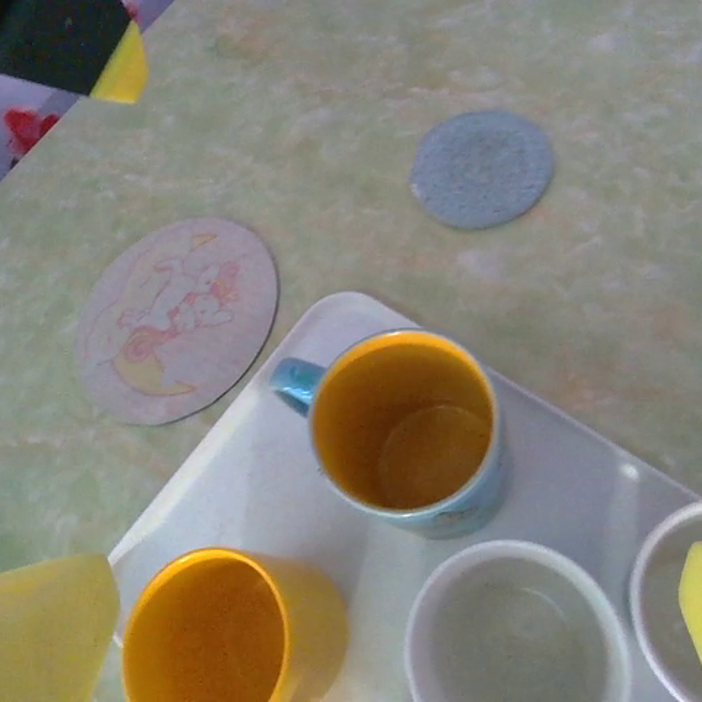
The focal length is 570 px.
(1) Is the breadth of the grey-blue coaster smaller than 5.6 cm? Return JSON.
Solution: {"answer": false}
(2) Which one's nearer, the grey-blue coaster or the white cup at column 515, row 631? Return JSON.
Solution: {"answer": "white cup"}
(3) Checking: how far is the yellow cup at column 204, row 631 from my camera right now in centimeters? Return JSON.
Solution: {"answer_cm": 30.7}
